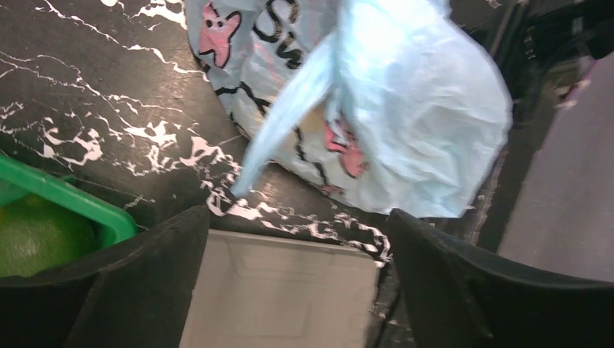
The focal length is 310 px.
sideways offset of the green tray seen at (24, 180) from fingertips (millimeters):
163 left
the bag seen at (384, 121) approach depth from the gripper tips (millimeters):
59
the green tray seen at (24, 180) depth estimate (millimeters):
185
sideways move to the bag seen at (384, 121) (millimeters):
51 right
